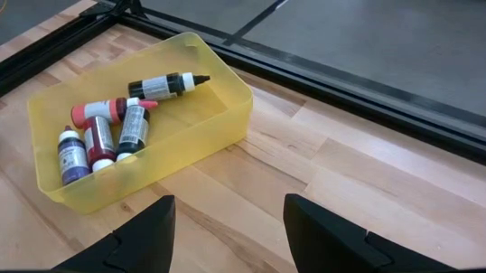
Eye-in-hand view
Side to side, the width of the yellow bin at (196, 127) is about 25.7 cm.
